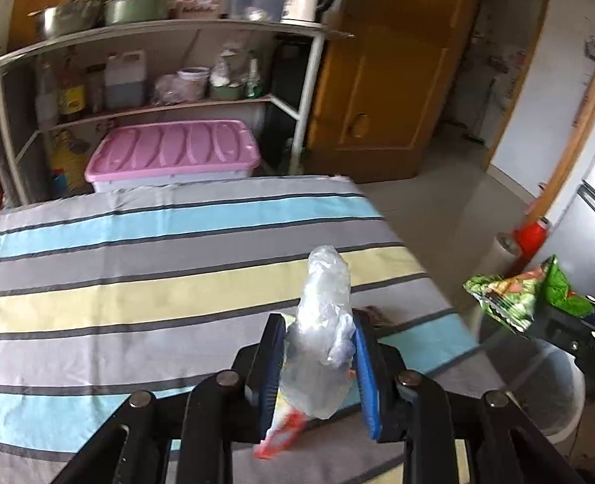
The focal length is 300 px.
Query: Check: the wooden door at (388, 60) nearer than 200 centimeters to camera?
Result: Yes
